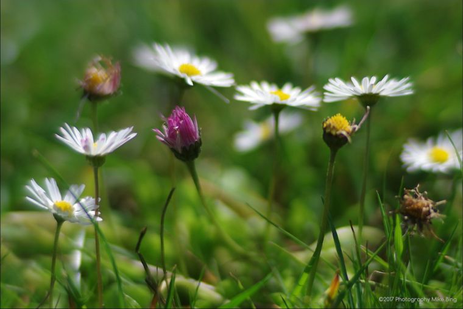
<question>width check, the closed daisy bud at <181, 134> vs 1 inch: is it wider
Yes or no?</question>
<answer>No.</answer>
